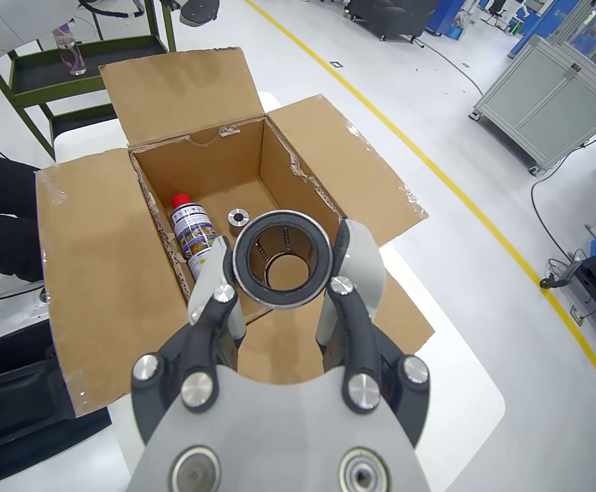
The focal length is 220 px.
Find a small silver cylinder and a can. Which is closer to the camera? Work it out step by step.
Small silver cylinder: pixel (239, 217), depth ≈ 42.3 cm
Can: pixel (195, 233), depth ≈ 36.8 cm
Comparison: 36.8 < 42.3
Answer: can
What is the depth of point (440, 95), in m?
2.419
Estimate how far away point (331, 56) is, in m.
2.336
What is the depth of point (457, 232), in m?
1.451
